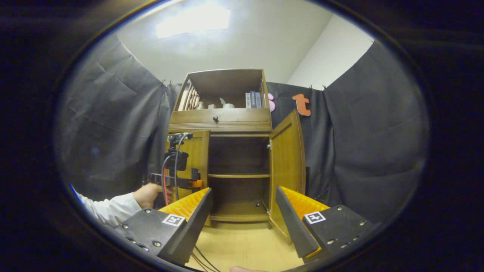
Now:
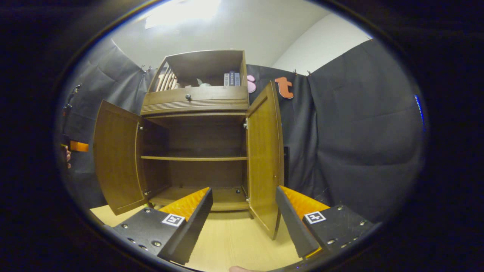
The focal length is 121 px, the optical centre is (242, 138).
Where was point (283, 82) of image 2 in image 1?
[300, 99]
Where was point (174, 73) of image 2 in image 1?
[196, 90]
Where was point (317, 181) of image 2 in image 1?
[333, 194]
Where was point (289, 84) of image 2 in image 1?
[306, 101]
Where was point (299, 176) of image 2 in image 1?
[316, 190]
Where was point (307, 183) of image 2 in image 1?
[323, 196]
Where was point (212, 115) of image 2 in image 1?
[238, 136]
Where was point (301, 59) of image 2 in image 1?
[314, 73]
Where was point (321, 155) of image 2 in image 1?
[337, 170]
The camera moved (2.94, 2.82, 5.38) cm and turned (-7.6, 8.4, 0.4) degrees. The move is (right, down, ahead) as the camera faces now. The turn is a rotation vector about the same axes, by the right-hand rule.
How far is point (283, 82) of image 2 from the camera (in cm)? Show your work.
Match in image 1: (300, 99)
Lens distortion: too large to triangulate
Depth by eye: about 104.9 cm
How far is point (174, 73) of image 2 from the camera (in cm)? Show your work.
Match in image 1: (196, 90)
Lens distortion: too large to triangulate
Depth by eye: about 78.6 cm
